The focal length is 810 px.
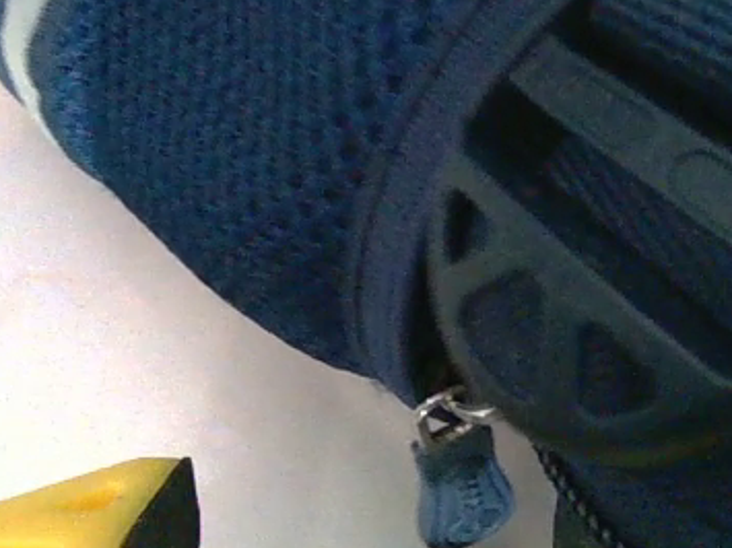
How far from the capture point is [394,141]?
0.07 m

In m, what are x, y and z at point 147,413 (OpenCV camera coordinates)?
(-0.040, 0.025, 0.150)

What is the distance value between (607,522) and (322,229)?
0.04 metres

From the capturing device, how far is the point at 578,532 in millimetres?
87

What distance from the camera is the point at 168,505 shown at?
8.6cm

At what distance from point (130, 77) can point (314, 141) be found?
0.03 meters

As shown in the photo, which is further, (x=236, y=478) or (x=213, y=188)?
(x=236, y=478)

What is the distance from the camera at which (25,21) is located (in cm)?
10.8

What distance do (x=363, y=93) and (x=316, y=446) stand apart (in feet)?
0.27

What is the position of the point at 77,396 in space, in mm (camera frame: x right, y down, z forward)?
(-54, 23, 154)

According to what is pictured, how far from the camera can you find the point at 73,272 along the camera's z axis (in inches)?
6.75

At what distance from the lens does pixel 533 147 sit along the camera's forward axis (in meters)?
0.07

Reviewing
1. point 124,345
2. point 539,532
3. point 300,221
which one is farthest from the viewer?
point 124,345

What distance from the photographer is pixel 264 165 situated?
3.31 inches

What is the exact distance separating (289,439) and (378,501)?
19 millimetres

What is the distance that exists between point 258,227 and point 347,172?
1.3 cm

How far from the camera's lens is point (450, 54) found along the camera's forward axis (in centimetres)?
7.0

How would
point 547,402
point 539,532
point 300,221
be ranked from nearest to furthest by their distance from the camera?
1. point 547,402
2. point 300,221
3. point 539,532

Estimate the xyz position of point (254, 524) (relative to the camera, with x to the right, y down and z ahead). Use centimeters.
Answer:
(-1.8, 4.1, 13.6)

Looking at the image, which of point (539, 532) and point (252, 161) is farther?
point (539, 532)

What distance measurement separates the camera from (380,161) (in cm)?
7.6
